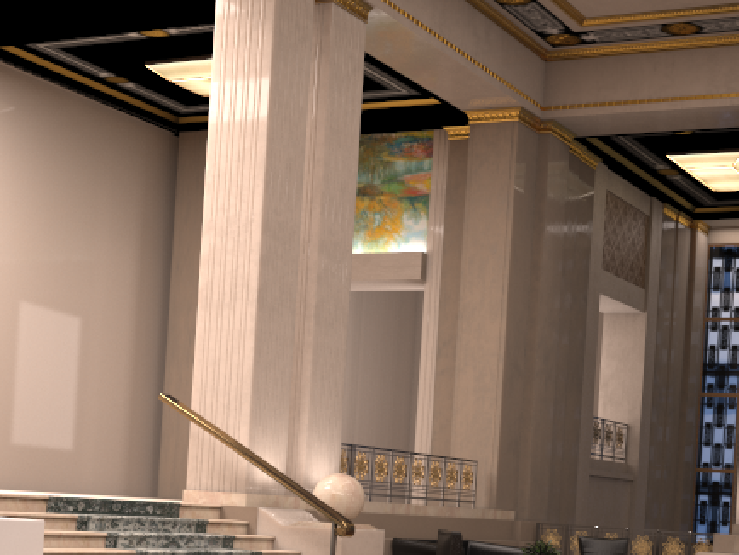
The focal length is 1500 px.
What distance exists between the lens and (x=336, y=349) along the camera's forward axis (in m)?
15.9

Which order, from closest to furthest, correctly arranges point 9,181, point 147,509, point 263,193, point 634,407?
point 147,509 → point 263,193 → point 9,181 → point 634,407

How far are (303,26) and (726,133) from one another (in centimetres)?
795

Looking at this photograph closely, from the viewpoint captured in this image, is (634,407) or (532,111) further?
(634,407)

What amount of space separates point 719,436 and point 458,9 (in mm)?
11034

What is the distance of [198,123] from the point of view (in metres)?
22.5

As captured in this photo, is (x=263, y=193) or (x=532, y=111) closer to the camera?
(x=263, y=193)

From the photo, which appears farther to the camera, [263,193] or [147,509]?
[263,193]

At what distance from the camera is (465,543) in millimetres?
17897

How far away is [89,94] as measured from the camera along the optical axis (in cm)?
2105

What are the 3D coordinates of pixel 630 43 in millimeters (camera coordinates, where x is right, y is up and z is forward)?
(3397, 2995, 19945)

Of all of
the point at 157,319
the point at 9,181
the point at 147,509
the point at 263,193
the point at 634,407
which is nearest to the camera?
the point at 147,509

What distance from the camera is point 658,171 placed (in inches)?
929

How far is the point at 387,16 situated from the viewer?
55.3 feet

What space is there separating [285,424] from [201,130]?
8.47 metres

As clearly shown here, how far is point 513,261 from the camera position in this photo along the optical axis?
19.9m

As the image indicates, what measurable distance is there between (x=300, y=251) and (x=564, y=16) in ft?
17.9

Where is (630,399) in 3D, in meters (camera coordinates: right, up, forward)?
(4.27, -1.97, 24.35)

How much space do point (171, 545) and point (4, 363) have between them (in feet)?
25.1

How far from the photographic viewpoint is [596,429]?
2313cm

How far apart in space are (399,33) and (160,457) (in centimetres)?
783

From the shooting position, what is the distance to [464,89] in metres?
19.4

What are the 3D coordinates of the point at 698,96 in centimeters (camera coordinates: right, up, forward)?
(419, 228, 1942)
